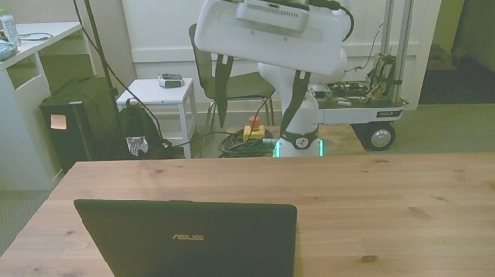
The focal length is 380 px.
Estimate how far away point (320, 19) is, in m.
0.484
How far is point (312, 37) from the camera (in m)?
0.493
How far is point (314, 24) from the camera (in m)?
0.487
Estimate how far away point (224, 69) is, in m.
0.516
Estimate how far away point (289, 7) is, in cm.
48.0
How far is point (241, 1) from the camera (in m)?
0.477
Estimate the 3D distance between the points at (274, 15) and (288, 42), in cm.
3.8
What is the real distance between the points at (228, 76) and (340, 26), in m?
0.158
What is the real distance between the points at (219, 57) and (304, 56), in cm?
11.3
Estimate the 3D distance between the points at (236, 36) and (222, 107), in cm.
9.5
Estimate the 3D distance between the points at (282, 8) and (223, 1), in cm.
7.6
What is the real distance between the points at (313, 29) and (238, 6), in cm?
10.0
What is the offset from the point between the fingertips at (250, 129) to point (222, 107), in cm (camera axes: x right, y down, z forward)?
-3.9, -2.7, -1.6
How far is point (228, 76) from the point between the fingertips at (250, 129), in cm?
7.9
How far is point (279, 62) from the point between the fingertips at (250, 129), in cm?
10.0
